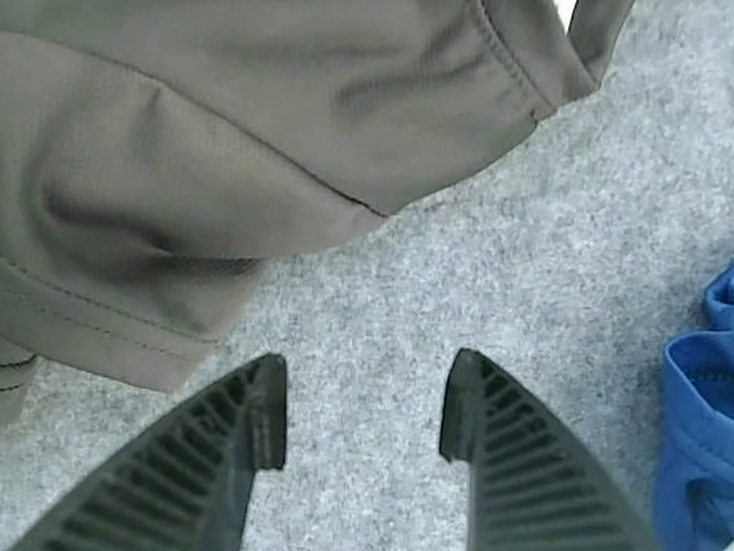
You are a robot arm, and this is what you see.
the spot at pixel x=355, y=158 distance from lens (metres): 0.19
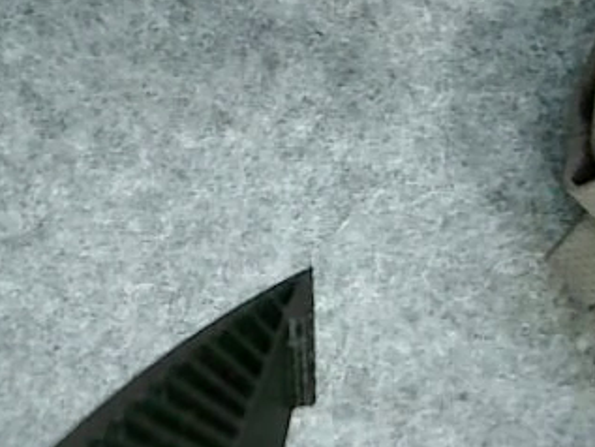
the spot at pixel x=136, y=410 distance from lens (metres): 0.10
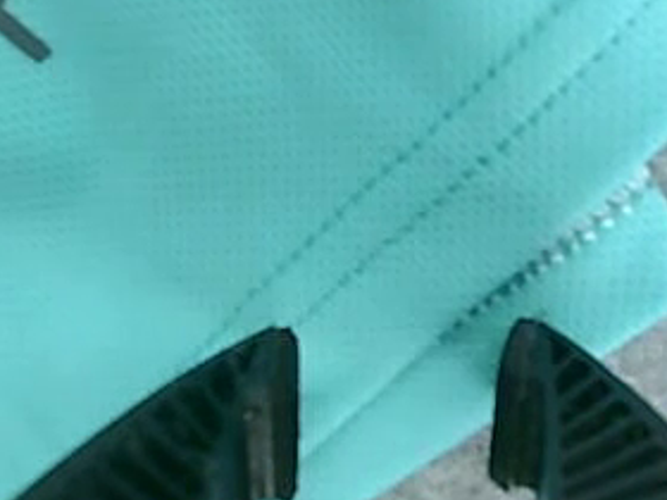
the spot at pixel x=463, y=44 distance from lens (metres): 0.12
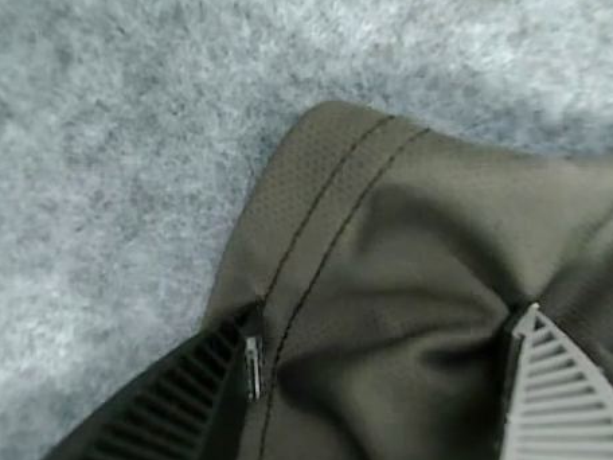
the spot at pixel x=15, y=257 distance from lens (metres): 0.12
